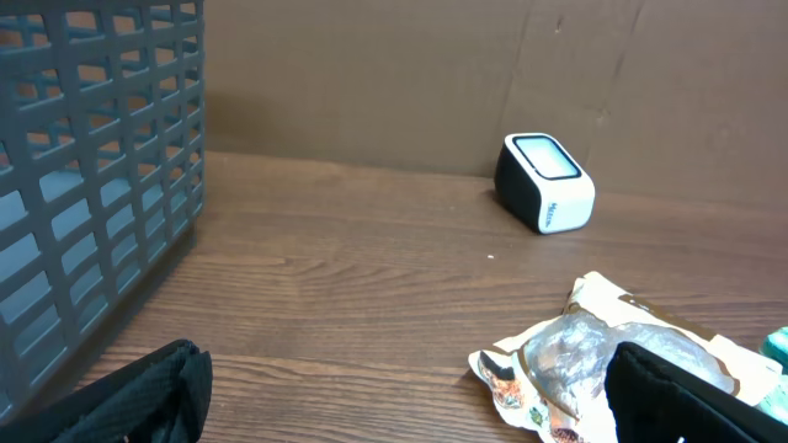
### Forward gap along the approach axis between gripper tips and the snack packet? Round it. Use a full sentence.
For the fingertips to be even with the snack packet, the arm must advance 14 cm.

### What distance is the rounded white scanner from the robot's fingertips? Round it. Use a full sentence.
The gap between the jaw tips and the rounded white scanner is about 43 cm.

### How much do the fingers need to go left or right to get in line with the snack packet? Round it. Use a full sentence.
Measured left/right from the fingertips, the snack packet sits 11 cm to the right.

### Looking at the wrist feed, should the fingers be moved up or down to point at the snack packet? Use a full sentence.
To face the snack packet head-on, the arm should shift in its camera frame down.

